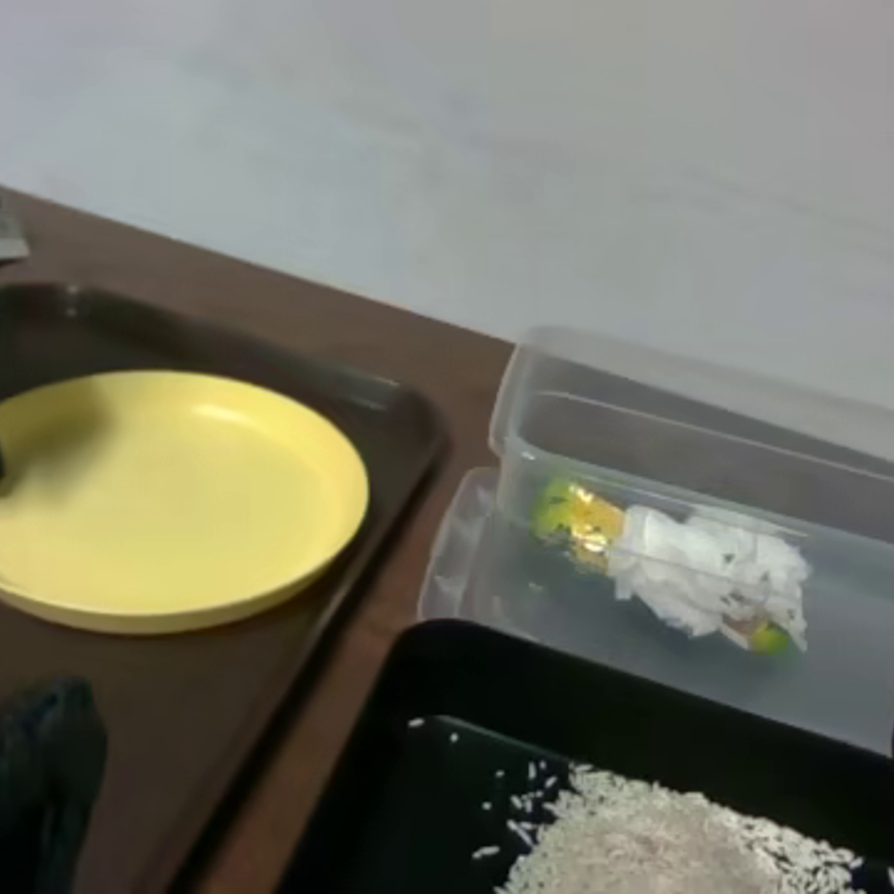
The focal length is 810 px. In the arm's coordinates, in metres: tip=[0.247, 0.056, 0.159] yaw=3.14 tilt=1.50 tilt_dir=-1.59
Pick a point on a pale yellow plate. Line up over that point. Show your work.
Pale yellow plate: pixel (177, 505)
Going straight down, the gripper lands: below the picture
Error right in the picture ≈ -0.116 m
Error up in the picture ≈ 0.247 m
Picture right, in the arm's axes = (cos(yaw), sin(yaw)) = (cos(3.14), sin(3.14)) = (-1.000, 0.002)
Picture up, in the arm's axes = (-sin(yaw), cos(yaw)) = (-0.002, -1.000)
Move = error right × picture right + error up × picture up = -0.116 × (-1.000, 0.002) + 0.247 × (-0.002, -1.000) = (0.116, -0.247) m
Goal = tip + move = (0.247, 0.056) + (0.116, -0.247) = (0.363, -0.191) m
Distance to move = √(0.116² + (-0.247)²) = 0.273 m
Already lined up (within 0.02 m)? 0.273 ≥ 0.02, so no
